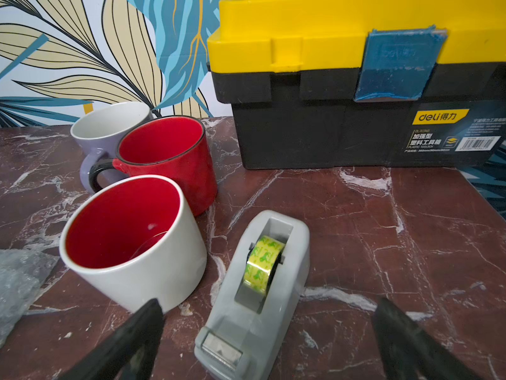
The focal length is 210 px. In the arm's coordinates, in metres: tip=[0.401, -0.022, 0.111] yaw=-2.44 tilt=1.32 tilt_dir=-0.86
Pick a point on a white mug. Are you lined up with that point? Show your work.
White mug: pixel (131, 244)
Spot straight below the gripper: (272, 354)
Error right in the image ≈ -0.137 m
Error up in the image ≈ 0.083 m
Image right, in the arm's axes = (cos(yaw), sin(yaw)) = (cos(-2.44), sin(-2.44)) = (-0.764, -0.645)
Image up, in the arm's axes = (-sin(yaw), cos(yaw)) = (0.645, -0.764)
Move = error right · image right + error up · image up = -0.137 · (-0.764, -0.645) + 0.083 · (0.645, -0.764) = (0.158, 0.025) m
Goal = tip + move = (0.401, -0.022) + (0.158, 0.025) = (0.559, 0.003) m
Length of the move = √(0.158² + 0.025²) = 0.160 m
Lined up (within 0.02 m)? 0.160 ≥ 0.02, so no
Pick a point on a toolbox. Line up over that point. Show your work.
Toolbox: pixel (351, 82)
Spot straight below the gripper: (272, 354)
Error right in the image ≈ 0.081 m
Error up in the image ≈ 0.181 m
Image right, in the arm's axes = (cos(yaw), sin(yaw)) = (cos(-2.44), sin(-2.44)) = (-0.764, -0.645)
Image up, in the arm's axes = (-sin(yaw), cos(yaw)) = (0.645, -0.764)
Move = error right · image right + error up · image up = 0.081 · (-0.764, -0.645) + 0.181 · (0.645, -0.764) = (0.055, -0.191) m
Goal = tip + move = (0.401, -0.022) + (0.055, -0.191) = (0.456, -0.213) m
Length of the move = √(0.055² + (-0.191)²) = 0.199 m
Already lined up (within 0.02 m)? 0.199 ≥ 0.02, so no
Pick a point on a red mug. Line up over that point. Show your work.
Red mug: pixel (163, 147)
Spot straight below the gripper: (272, 354)
Error right in the image ≈ -0.131 m
Error up in the image ≈ 0.186 m
Image right, in the arm's axes = (cos(yaw), sin(yaw)) = (cos(-2.44), sin(-2.44)) = (-0.764, -0.645)
Image up, in the arm's axes = (-sin(yaw), cos(yaw)) = (0.645, -0.764)
Move = error right · image right + error up · image up = -0.131 · (-0.764, -0.645) + 0.186 · (0.645, -0.764) = (0.220, -0.058) m
Goal = tip + move = (0.401, -0.022) + (0.220, -0.058) = (0.621, -0.080) m
Length of the move = √(0.220² + (-0.058)²) = 0.228 m
Already lined up (within 0.02 m)? 0.228 ≥ 0.02, so no
